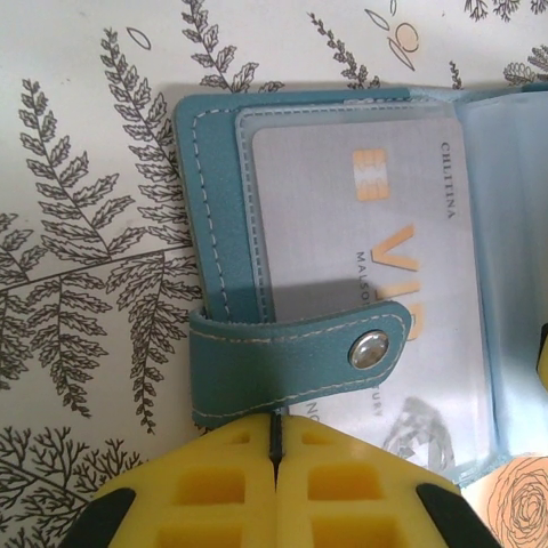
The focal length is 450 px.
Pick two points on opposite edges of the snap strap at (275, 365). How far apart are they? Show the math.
Actual size ~ 4.5 cm
Edges: (191, 370), (398, 359)
Apparent size = sqrt((398 - 191)**2 + (370 - 359)**2) = 207 px
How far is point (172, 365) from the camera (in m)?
0.090
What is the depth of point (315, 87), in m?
0.102
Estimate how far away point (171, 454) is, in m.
0.073
